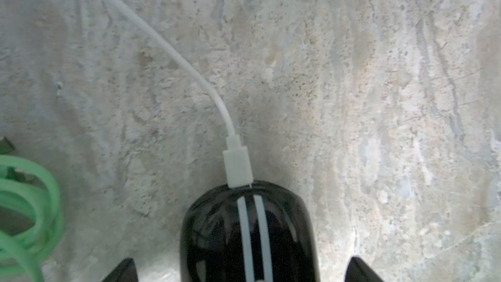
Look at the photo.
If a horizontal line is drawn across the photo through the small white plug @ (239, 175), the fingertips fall below it.
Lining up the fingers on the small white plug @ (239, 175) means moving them 0.1 centimeters to the left and 1.3 centimeters up.
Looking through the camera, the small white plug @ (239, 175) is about 11.8 centimeters away.
